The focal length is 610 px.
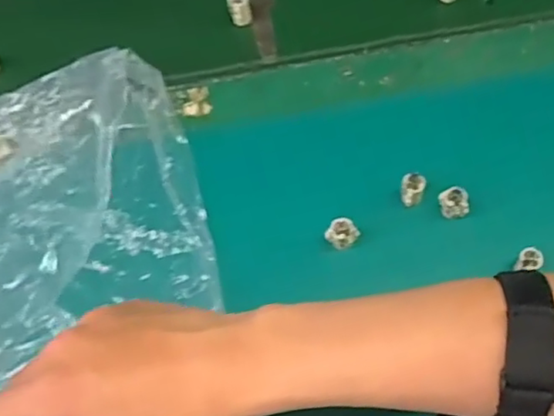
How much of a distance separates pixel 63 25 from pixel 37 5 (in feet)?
0.07

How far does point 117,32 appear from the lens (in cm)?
57.9

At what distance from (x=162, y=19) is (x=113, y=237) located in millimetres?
243

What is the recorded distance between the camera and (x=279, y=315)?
0.30 m

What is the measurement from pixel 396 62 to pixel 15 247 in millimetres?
298

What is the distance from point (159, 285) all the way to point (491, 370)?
0.772ft

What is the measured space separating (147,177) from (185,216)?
4.7 centimetres

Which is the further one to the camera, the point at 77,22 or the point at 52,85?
the point at 77,22

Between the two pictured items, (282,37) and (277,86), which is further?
(282,37)

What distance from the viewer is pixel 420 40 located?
1.562ft

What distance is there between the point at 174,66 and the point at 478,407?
44.2cm

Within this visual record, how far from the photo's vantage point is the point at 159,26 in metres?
0.59

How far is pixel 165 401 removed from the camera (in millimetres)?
295

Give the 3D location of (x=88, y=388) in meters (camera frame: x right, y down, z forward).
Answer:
(-0.085, 0.084, 0.295)

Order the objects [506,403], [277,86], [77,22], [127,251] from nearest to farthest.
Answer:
[506,403], [127,251], [277,86], [77,22]

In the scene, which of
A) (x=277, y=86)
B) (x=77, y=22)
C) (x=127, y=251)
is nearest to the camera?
(x=127, y=251)

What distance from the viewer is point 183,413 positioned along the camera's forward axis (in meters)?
0.29

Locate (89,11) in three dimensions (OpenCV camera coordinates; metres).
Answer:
(-0.152, -0.163, 0.572)

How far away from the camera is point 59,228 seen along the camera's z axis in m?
0.44

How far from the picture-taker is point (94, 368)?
0.980 ft

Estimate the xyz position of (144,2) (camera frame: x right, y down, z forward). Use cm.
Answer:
(-11.0, -17.7, 58.2)

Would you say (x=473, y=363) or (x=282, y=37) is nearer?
(x=473, y=363)

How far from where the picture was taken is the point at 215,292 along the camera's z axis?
39.9 cm
